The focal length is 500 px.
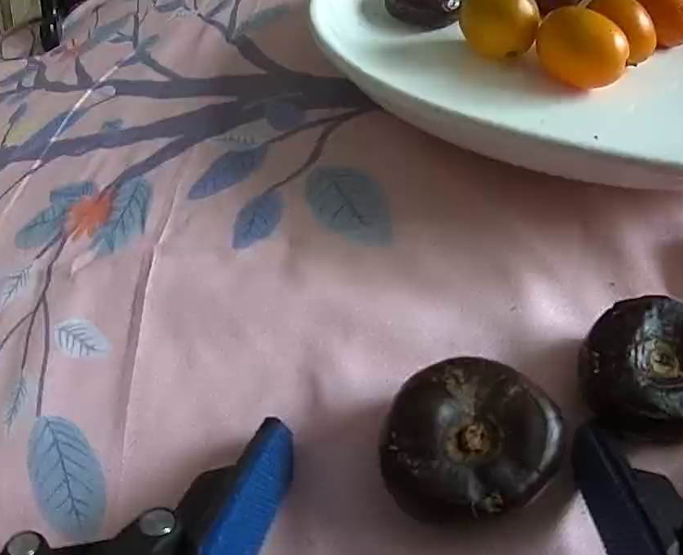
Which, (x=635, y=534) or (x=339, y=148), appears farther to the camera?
(x=339, y=148)

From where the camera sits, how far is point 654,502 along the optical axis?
2.76 inches

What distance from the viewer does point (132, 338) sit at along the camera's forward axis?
0.496 feet

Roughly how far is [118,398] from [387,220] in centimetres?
10.4

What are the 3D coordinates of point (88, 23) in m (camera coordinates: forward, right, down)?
(0.361, -0.234, -0.220)

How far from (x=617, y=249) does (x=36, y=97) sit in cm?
36.1

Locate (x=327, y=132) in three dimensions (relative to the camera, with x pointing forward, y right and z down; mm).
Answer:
(199, -7, -59)

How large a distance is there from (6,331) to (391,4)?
0.763 feet

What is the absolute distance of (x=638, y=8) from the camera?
0.180m

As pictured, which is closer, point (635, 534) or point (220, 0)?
point (635, 534)

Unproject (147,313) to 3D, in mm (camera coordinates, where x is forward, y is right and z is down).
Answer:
(156, -64, 11)

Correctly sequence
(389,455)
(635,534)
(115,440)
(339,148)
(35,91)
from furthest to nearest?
1. (35,91)
2. (339,148)
3. (115,440)
4. (389,455)
5. (635,534)

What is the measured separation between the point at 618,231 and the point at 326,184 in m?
0.105

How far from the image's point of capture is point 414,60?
0.213 m

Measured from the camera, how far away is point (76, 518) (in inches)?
4.60

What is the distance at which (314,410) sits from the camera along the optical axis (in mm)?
129

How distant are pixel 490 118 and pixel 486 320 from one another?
0.194 ft

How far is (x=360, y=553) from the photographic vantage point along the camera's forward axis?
10.5 cm

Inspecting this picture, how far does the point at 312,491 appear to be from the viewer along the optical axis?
11.6cm

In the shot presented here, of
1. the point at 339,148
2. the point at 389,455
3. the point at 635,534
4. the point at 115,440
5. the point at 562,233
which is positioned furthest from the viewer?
the point at 339,148

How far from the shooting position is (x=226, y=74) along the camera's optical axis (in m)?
0.243

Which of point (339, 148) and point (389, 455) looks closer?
point (389, 455)
